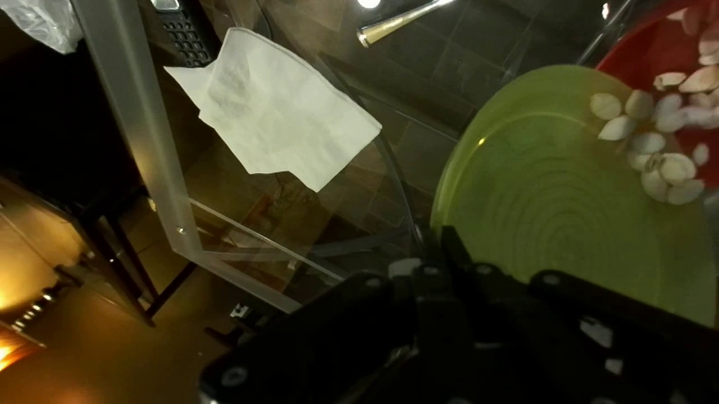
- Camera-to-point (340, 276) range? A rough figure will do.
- 77 centimeters
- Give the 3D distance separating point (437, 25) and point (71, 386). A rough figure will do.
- 278 centimeters
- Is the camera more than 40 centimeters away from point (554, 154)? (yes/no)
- no
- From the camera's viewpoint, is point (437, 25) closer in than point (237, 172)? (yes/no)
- yes
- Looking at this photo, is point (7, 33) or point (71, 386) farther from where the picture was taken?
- point (71, 386)
